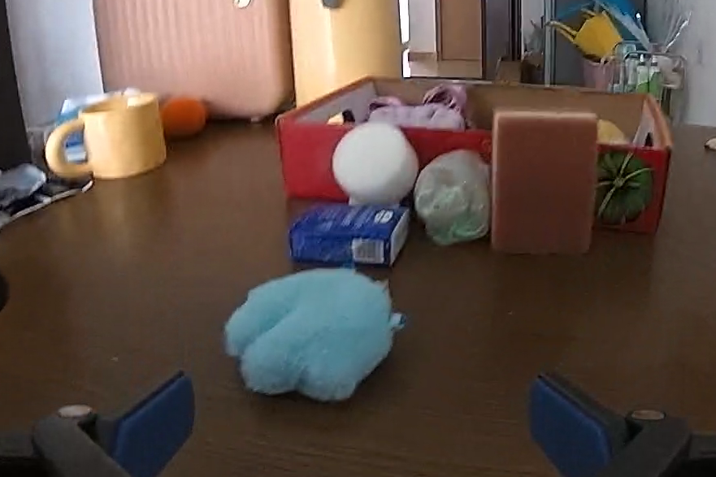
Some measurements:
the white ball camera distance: 43.1 centimetres
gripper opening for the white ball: 6.4 centimetres
